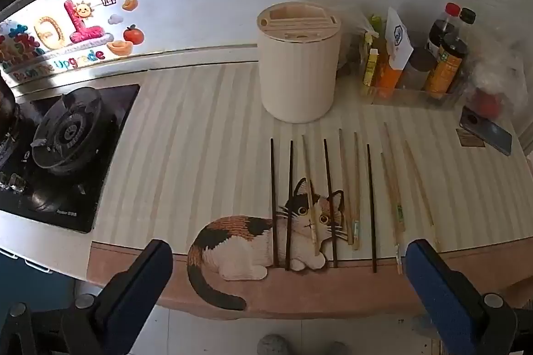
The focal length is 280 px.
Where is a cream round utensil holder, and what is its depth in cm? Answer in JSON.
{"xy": [298, 64], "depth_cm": 40.5}
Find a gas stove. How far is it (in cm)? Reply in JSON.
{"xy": [58, 146], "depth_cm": 47.6}
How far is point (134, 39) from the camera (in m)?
0.549
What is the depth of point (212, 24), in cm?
53.8
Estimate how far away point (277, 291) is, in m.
0.378
